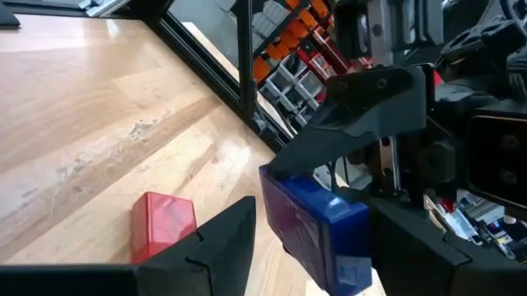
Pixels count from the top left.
Query: how much to move the arm left or right and up or down so it lines up with the red charger block
(a) right by 101 mm; down by 65 mm (b) left by 101 mm; up by 65 mm (c) right by 101 mm; up by 65 mm (d) left by 101 mm; down by 65 mm
Result: d
Query: Along the gripper's pointing direction, how far is the fingertip plane from the red charger block?
(a) 176 mm (b) 90 mm
Result: b
